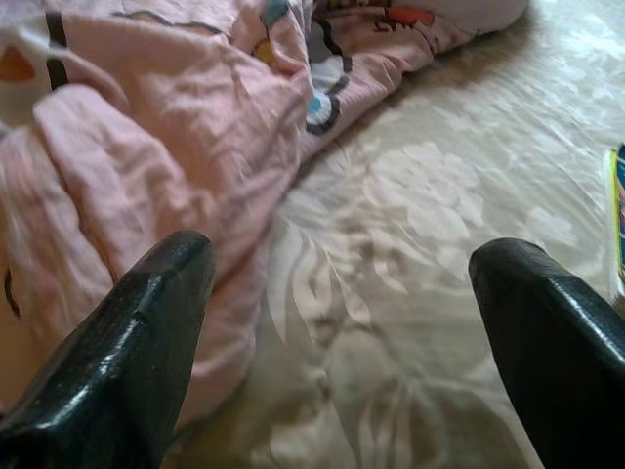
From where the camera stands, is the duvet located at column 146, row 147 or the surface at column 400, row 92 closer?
duvet located at column 146, row 147
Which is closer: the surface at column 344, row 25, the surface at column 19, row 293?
surface at column 19, row 293
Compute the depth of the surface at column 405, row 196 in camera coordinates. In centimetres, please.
27.9
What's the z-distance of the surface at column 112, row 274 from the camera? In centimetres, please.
16.7
